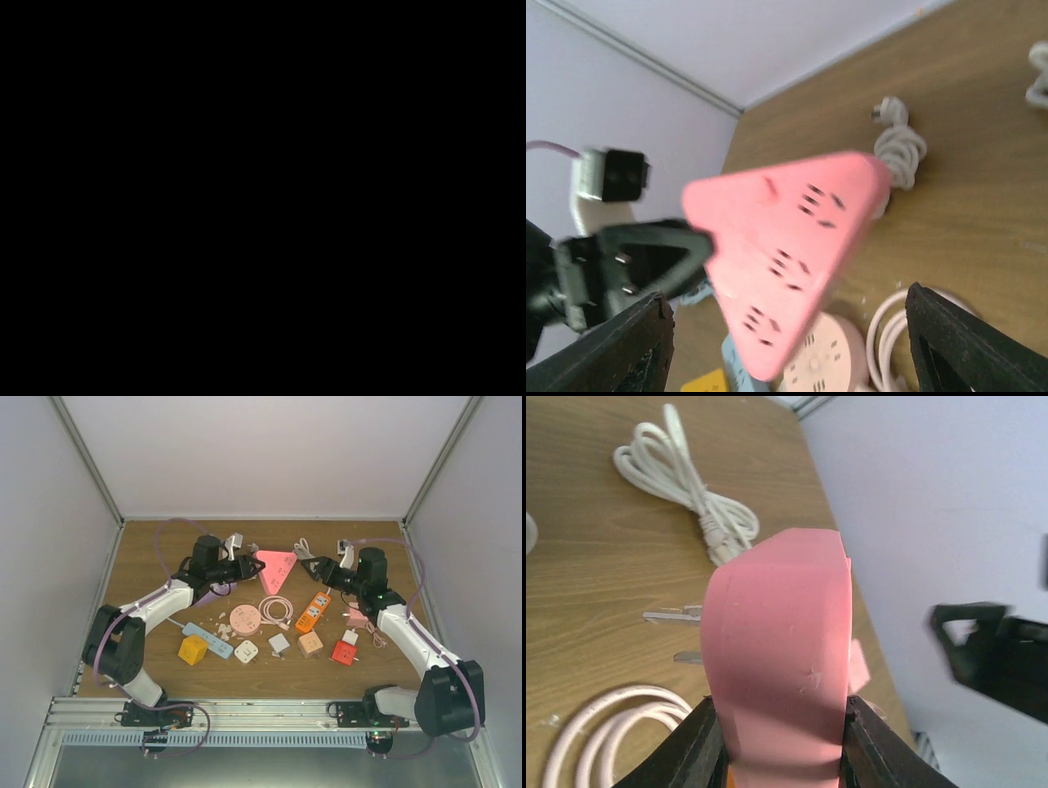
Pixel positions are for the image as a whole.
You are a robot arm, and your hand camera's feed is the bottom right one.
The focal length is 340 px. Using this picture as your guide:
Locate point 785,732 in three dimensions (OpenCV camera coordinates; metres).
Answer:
(-0.001, 0.033, 0.080)

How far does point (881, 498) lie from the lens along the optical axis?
67.0 cm

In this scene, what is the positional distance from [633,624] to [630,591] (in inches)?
1.05

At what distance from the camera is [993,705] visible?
24.81 inches

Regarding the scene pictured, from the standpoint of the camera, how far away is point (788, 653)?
0.07m

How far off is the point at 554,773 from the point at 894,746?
0.710 ft

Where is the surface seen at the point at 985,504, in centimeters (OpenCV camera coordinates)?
(33.8, -14.9, 58.3)

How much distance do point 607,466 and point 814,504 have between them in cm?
38.0

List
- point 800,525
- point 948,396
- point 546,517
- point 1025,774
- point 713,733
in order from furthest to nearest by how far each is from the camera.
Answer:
point 1025,774 → point 948,396 → point 800,525 → point 546,517 → point 713,733

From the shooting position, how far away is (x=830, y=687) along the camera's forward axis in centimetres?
7.3

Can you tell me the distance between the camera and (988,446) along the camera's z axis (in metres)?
0.57

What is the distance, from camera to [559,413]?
0.27m

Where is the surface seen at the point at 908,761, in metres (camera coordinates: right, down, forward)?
(0.022, 0.030, 0.061)

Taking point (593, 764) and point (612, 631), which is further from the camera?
point (612, 631)

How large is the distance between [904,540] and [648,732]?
56.5 centimetres

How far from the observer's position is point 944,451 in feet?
1.97

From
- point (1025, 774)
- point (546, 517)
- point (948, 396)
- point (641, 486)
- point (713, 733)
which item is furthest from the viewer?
point (1025, 774)

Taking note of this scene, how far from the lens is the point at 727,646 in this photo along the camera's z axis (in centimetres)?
7.1

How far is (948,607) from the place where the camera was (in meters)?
0.22

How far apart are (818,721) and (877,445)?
67.9cm

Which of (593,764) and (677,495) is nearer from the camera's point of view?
(593,764)

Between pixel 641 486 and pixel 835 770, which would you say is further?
pixel 641 486

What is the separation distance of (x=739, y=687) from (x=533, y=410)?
11.81 inches
